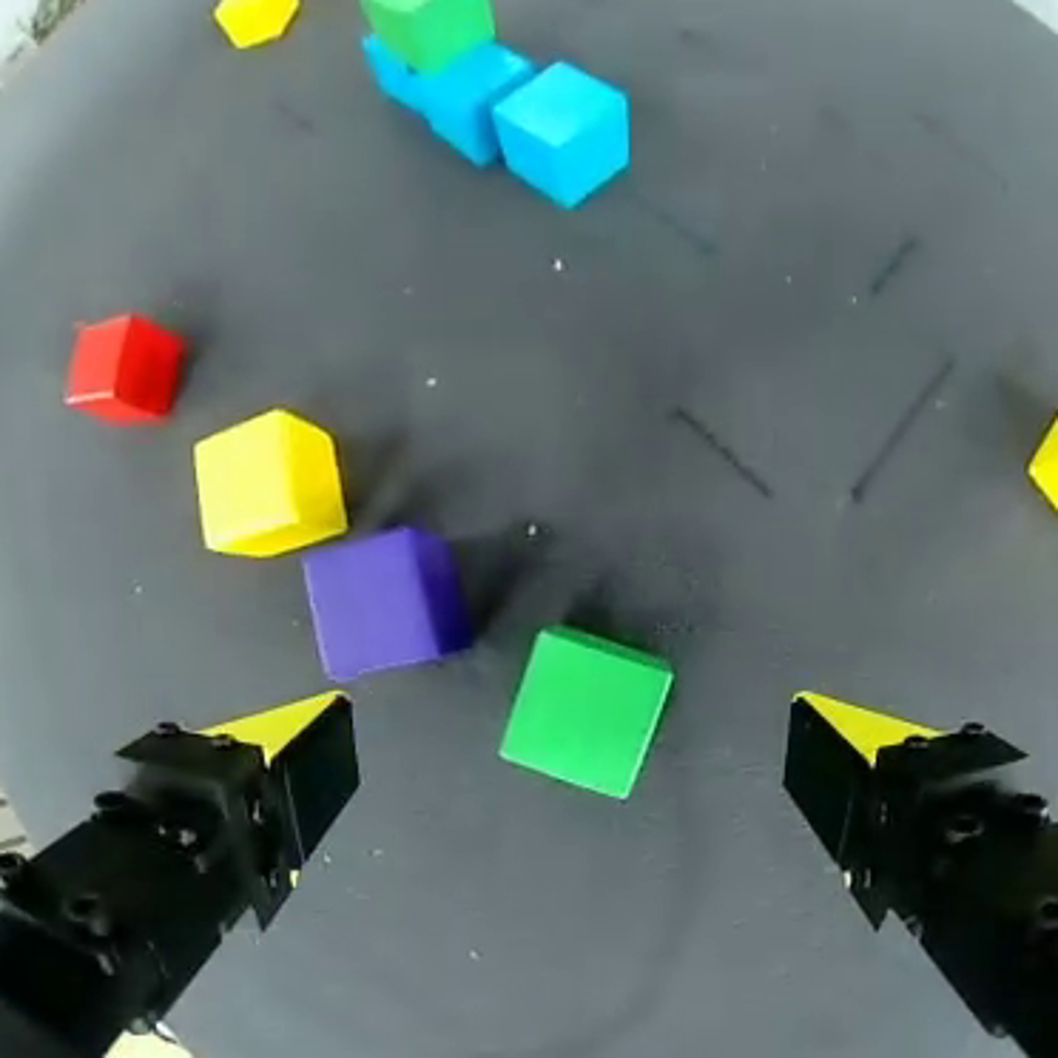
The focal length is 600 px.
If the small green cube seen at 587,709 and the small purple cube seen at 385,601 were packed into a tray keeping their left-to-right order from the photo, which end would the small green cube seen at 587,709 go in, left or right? right
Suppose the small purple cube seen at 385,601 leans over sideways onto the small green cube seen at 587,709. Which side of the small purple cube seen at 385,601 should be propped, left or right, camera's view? right
